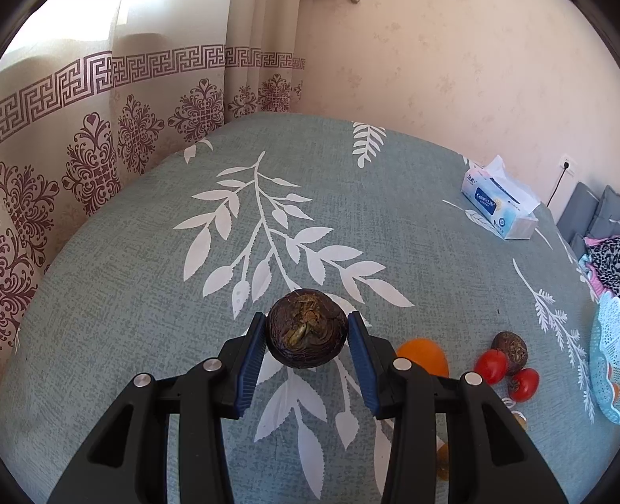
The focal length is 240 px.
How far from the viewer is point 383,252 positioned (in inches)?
8.49

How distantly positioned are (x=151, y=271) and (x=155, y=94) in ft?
1.142

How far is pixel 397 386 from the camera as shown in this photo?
66 mm

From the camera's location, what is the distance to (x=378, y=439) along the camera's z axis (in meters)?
0.105

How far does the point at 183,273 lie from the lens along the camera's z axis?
16.6 cm

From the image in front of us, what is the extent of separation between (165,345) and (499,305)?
0.289m

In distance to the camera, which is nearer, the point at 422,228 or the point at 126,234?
the point at 126,234

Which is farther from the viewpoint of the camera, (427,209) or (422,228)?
(427,209)

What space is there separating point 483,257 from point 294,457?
10.71 inches

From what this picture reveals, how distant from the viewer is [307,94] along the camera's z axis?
91.2 cm

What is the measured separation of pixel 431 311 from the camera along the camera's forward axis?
177 millimetres

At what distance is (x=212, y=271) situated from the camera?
0.575 feet

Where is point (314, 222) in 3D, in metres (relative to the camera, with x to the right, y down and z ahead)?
(0.005, -0.028, 0.232)

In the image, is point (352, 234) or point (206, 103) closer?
point (352, 234)

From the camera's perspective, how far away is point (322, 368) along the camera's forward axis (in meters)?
0.137

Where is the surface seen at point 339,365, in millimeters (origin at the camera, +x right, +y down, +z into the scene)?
(18, 70, 140)

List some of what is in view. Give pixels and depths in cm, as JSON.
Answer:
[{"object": "table", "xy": [131, 280], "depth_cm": 14.7}, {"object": "dark fruit", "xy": [305, 328], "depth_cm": 9.9}]
